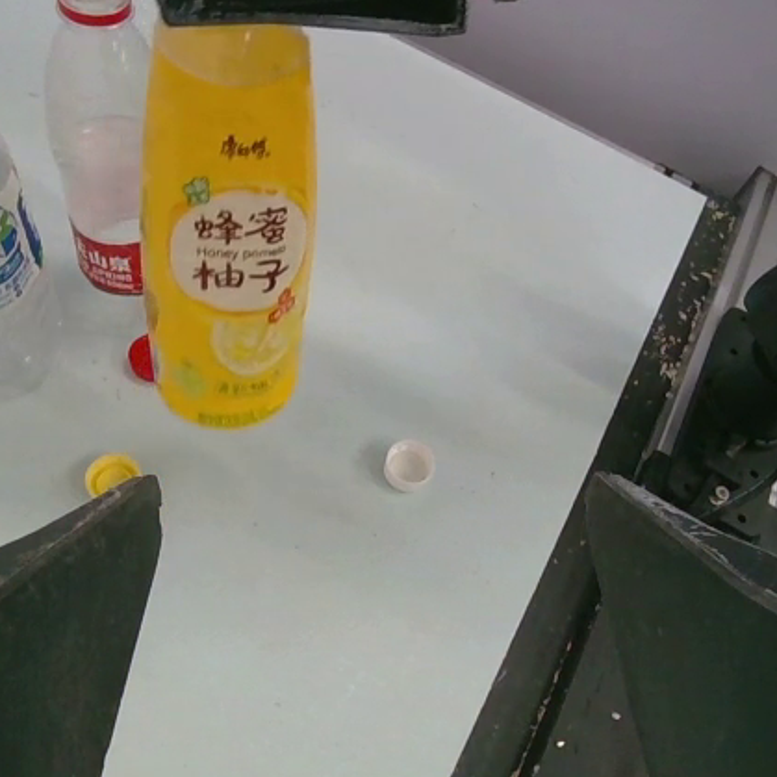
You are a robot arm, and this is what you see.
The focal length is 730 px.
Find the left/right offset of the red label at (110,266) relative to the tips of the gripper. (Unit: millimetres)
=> It comes to 158 millimetres to the left.
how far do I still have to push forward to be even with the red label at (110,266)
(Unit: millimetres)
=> 253 millimetres ahead.
